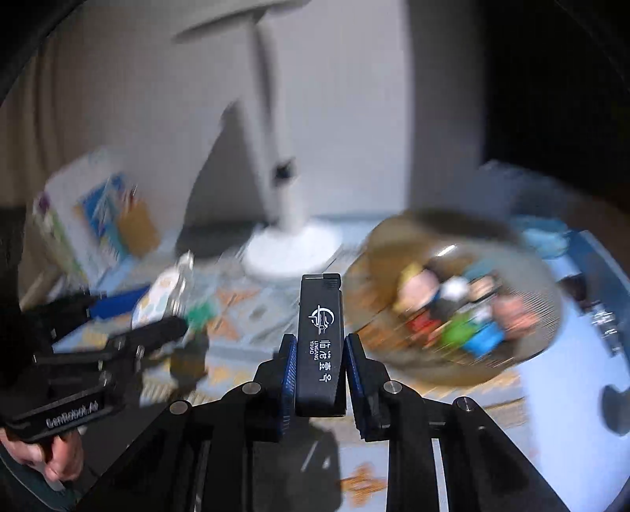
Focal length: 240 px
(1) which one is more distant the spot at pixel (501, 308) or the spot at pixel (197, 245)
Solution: spot at pixel (197, 245)
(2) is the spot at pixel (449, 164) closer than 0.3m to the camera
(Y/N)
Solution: N
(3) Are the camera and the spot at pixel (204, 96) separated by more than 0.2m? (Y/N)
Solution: Y
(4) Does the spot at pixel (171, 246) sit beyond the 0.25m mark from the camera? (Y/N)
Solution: Y
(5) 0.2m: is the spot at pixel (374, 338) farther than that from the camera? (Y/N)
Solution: Y
